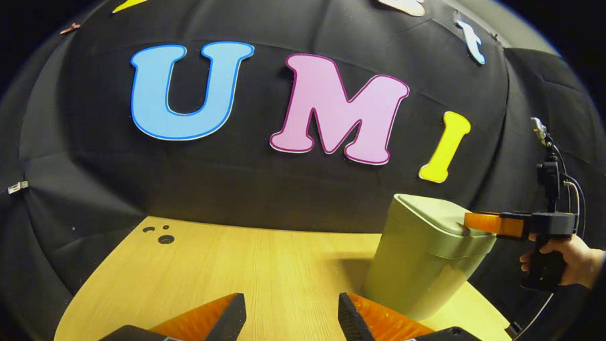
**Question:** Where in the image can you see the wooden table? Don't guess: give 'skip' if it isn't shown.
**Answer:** 262,269

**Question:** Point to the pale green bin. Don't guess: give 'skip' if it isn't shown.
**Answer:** 422,263

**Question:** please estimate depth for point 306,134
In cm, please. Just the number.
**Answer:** 53.3

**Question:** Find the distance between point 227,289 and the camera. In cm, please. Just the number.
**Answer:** 37.8

